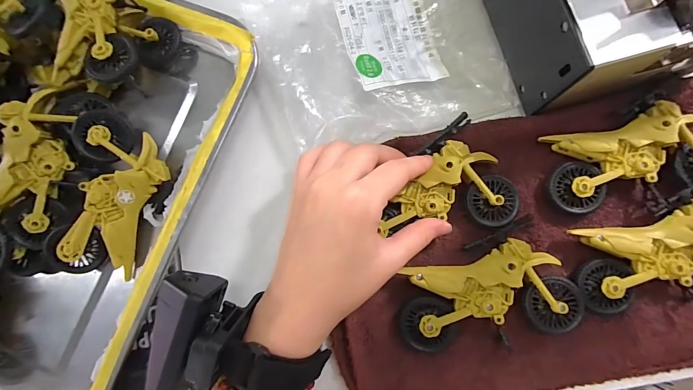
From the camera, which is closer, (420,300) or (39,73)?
(420,300)

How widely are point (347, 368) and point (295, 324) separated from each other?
7.6 centimetres

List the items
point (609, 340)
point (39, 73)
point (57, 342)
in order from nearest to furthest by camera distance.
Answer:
1. point (609, 340)
2. point (57, 342)
3. point (39, 73)

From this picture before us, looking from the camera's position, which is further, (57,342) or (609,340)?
(57,342)

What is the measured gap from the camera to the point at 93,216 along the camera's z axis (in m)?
0.242

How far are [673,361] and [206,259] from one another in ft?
1.085

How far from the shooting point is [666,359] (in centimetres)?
22.4

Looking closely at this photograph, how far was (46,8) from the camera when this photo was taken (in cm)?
25.5

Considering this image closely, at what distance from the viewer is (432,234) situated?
0.225 meters

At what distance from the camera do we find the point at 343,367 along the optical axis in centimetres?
23.9

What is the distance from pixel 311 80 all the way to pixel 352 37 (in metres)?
0.051

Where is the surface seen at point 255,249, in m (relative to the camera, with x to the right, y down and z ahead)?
(-0.072, 0.042, 0.263)

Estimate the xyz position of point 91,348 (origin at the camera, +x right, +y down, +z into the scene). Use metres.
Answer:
(-0.192, 0.115, 0.252)

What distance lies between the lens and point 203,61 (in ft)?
0.935

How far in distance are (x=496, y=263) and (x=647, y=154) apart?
130 millimetres

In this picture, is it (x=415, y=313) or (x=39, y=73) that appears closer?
(x=415, y=313)

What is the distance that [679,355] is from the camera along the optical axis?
0.224 meters

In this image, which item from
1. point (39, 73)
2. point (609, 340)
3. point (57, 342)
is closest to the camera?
point (609, 340)

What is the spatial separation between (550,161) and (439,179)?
0.089 metres

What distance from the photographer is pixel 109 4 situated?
252 mm

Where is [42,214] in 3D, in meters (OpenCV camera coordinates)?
(-0.220, 0.014, 0.243)

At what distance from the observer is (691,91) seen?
24.2cm

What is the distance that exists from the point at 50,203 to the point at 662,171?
43.8 cm
